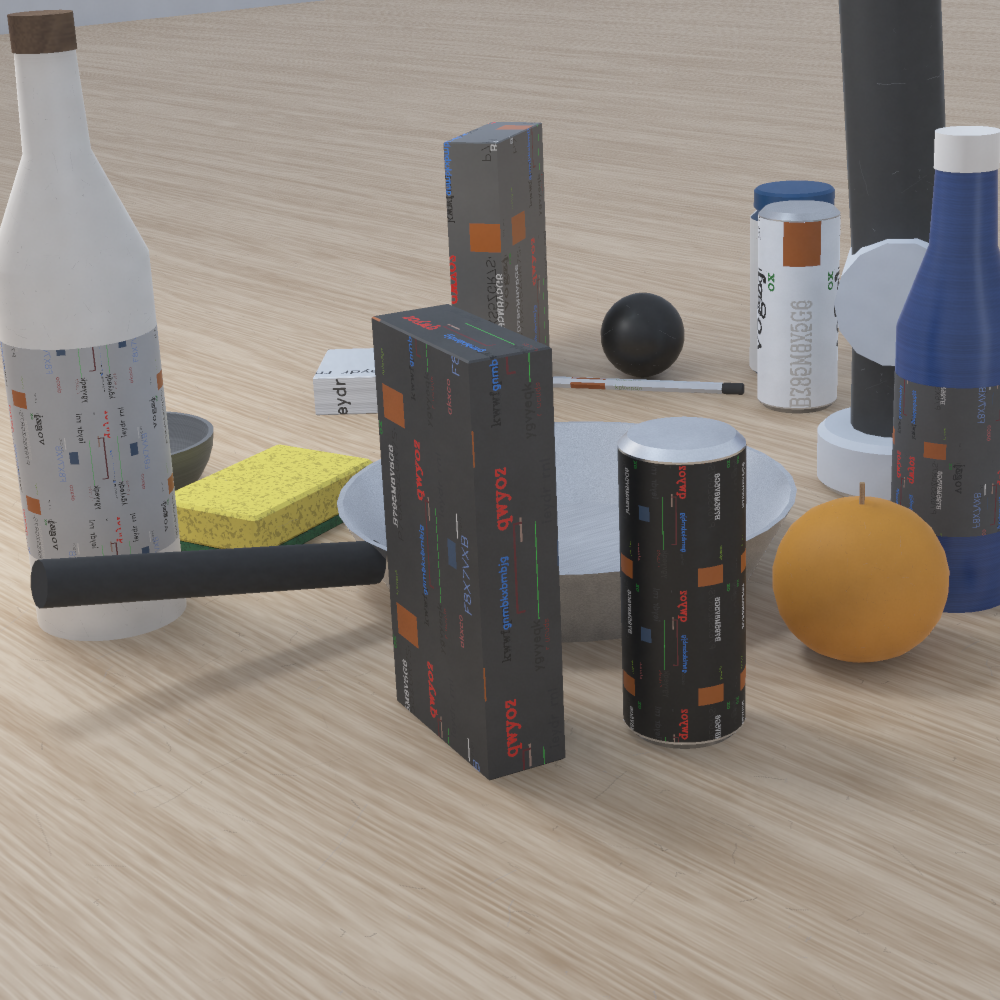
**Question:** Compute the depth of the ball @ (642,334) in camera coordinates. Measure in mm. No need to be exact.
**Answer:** 1296

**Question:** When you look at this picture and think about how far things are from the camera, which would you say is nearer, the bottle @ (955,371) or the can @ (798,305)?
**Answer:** bottle

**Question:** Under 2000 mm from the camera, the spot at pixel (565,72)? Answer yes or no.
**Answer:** no

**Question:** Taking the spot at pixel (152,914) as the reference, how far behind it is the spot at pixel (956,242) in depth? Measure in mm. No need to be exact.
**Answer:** 183

